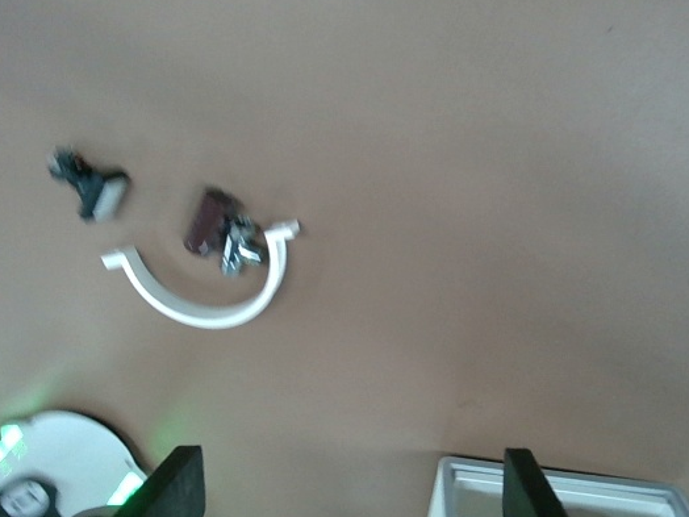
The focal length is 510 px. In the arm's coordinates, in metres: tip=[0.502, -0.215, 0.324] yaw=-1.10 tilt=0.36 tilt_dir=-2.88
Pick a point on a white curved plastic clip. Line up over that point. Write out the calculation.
White curved plastic clip: at (216, 317)
Where the gripper would land: (401, 194)
Error right in the image: about -0.190 m
Error up in the image: about -0.126 m
Image right, in the arm's axes = (cos(yaw), sin(yaw)) = (cos(-1.10), sin(-1.10)) = (0.454, -0.891)
Image up, in the arm's axes = (-sin(yaw), cos(yaw)) = (0.891, 0.454)
Move = error right * image right + error up * image up = -0.190 * (0.454, -0.891) + (-0.126) * (0.891, 0.454) = (-0.199, 0.112) m
Goal = tip + move = (0.502, -0.215) + (-0.199, 0.112) = (0.303, -0.103) m
Distance to move = sqrt((-0.199)^2 + 0.112^2) = 0.228 m
Already lined up (within 0.02 m)? 0.228 >= 0.02, so no
